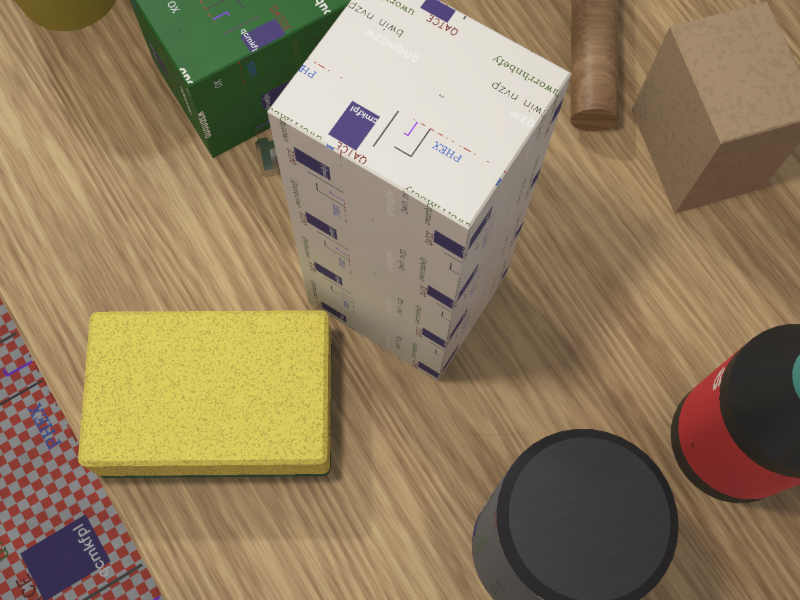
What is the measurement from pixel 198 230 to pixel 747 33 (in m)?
0.28

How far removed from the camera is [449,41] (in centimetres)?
35.4

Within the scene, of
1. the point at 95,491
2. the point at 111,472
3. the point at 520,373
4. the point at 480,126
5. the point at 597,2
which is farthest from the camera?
the point at 95,491

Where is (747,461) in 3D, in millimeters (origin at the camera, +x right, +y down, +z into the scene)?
(142, 66, 438)

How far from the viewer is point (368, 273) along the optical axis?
0.43 metres

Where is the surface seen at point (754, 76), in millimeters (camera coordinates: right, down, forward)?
(161, -101, 486)

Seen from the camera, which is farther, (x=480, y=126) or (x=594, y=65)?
(x=594, y=65)

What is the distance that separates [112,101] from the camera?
56.8 centimetres

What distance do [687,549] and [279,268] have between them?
23.9cm

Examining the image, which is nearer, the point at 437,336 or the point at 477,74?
the point at 477,74

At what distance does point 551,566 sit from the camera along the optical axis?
378mm

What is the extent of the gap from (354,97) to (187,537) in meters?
0.25

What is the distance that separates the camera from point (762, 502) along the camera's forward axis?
1.665ft

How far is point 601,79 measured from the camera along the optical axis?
54.8cm

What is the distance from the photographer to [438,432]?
1.692ft

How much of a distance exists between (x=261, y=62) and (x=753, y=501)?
311mm

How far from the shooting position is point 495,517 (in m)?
0.39
